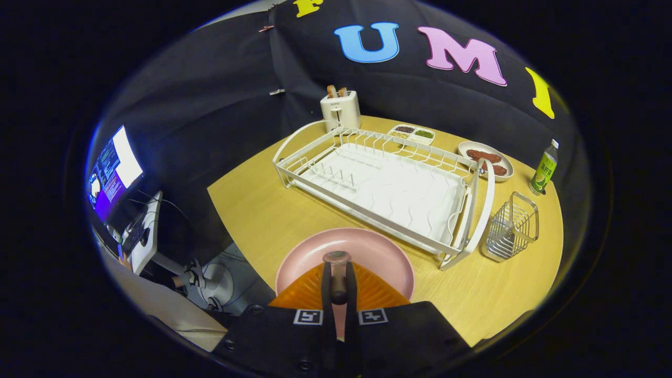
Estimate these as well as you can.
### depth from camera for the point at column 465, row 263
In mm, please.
202 mm, roughly.

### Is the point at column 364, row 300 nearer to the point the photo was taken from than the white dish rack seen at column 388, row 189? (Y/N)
Y

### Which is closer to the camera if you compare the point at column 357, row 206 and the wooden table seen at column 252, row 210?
It looks like the point at column 357, row 206 is nearer.

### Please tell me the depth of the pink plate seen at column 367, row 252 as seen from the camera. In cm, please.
Roughly 25.2 cm from the viewpoint.

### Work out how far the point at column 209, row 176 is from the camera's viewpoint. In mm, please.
Roughly 757 mm.

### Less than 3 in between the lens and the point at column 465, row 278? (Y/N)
N

